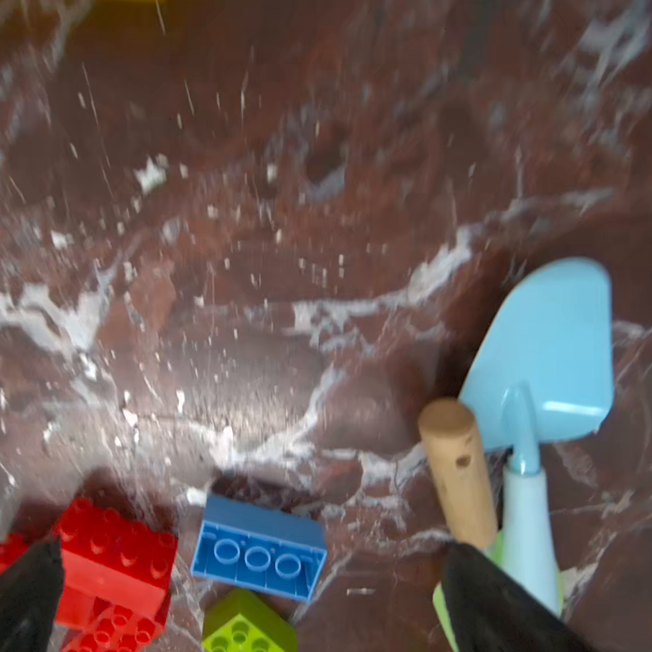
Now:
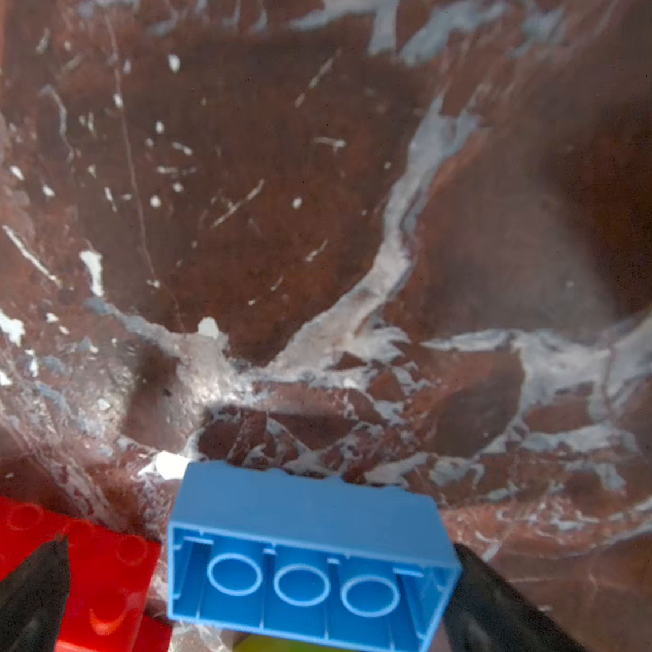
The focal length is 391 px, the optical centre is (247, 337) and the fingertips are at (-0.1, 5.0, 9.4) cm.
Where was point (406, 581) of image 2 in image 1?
[305, 561]
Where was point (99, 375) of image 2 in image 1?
[169, 447]
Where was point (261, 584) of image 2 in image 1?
[238, 557]
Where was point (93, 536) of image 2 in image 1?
[145, 531]
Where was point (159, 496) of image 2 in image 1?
[184, 512]
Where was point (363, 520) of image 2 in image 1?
[288, 528]
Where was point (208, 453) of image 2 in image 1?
[216, 491]
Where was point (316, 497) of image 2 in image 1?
[268, 518]
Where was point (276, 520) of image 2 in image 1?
[251, 524]
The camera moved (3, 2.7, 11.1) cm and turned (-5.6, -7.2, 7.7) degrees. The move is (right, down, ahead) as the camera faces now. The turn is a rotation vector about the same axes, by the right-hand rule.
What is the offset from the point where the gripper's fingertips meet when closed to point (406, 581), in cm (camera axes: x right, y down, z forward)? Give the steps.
In image 1: (305, 561)
Lens distortion: small, but non-square pixels can throw off triangulation
Depth: about 9.7 cm
Right of the camera: about 3.9 cm
Down from the camera: about 5.6 cm
From the fingertips = (right, down, depth) - fingertips = (3.9, 5.6, 9.7) - (-0.1, 5.0, 9.4) = (4.0, 0.6, 0.3) cm
Between the fingers? maybe
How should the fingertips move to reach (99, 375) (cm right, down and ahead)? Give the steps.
In image 1: (169, 447)
Lens distortion: small
Without the rotation = (169, 447) rotated by (5.6, 7.2, -7.7) degrees = (232, 411)
Disparity in x = 232 - 99 = 133 px
Pixels from centre = 232 - 247 = -15 px
Depth = (focal length * move right - pixels from centre * move ahead) / disparity = (391 * 3 - (-15) * 11.1) / 133 = (1173 - (-166.5)) / 133 = 1339.5 / 133 = 10.1 cm
Right of the camera = (x - centre x) * depth / focal length = (99 - 247) * 10.1 / 391 = -3.8 cm
Down from the camera = (y - centre y) * depth / focal length = (375 - 337) * 10.1 / 391 = 1.0 cm
From the fingertips = (right, down, depth) - fingertips = (-3.8, 1.0, 10.1) - (-0.1, 5.0, 9.4) = (-3.7, -4.0, 0.7) cm
Between the fingers? no
